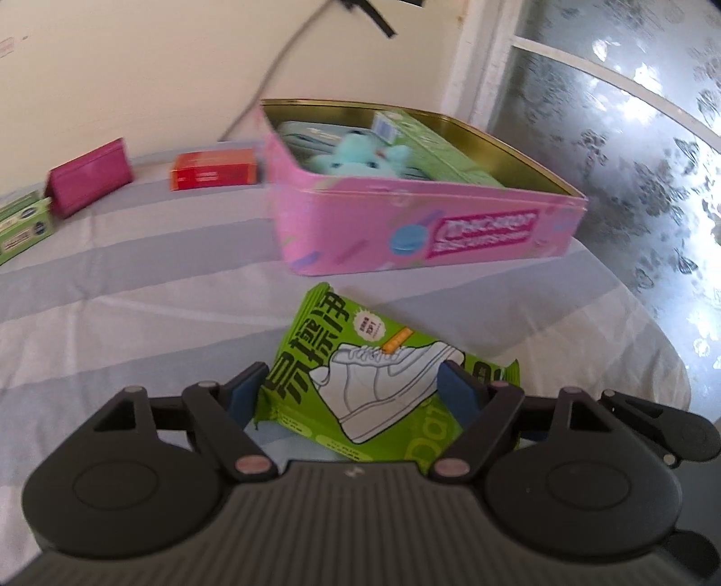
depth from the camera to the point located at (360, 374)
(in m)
Maybe 0.144 m.
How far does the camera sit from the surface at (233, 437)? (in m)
Approximately 0.069 m.
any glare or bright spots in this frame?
Yes, there are bright reflections on the shiny floral-patterned surface at the right.
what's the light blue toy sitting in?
the open pink box
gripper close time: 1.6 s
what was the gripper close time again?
The gripper close time was 1.6 s.
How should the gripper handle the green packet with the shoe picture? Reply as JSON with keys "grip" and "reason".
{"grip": "gentle, closing slowly", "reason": "the wrapper looks soft and crinkly, so a hard squeeze could crush it"}
